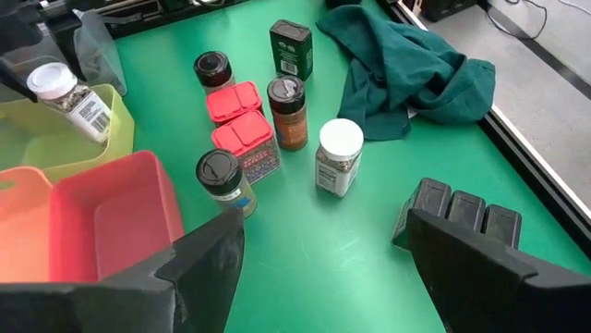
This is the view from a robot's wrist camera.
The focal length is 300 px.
- To grasp the dark-lidded jar at (220, 175), what opening width is needed?
- 3.9 centimeters
- For a 1.9 centimeters opening, is the brown jar at (286, 92) narrow enough?
- no
- Quick one: depth of the dark-lidded jar at (220, 175)?
- 29.9 centimeters
- Which of the dark green cloth at (411, 74) and the brown jar at (286, 92) is the camera farther from?
- the dark green cloth
